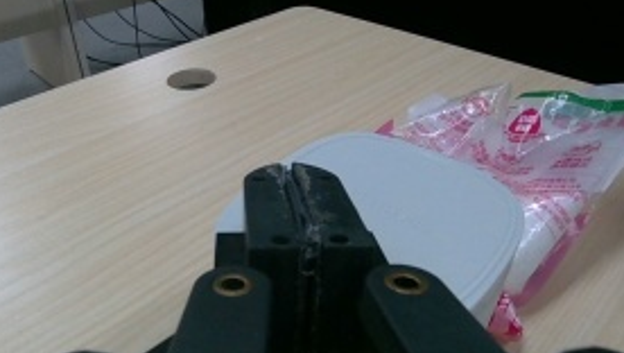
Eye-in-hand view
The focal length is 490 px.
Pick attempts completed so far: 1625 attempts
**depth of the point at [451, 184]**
0.175 meters

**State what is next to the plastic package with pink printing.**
A pale, rounded object with a flat top is next to the plastic package.

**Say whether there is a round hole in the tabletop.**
Yes, there is a round hole near the far edge of the tabletop.

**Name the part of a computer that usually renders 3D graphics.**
The graphics processing unit (GPU)

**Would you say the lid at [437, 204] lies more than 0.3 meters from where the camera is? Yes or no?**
no

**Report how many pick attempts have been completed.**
1625 attempts

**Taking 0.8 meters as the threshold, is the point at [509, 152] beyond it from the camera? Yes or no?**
no

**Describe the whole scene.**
A dark gripper with its jaws closed is seen over a light wood-grain table. A pale, rounded object with a flat top sits on the table, with a crinkled clear plastic package with pink printing near it. Some dark cables hang in the background beyond the table.

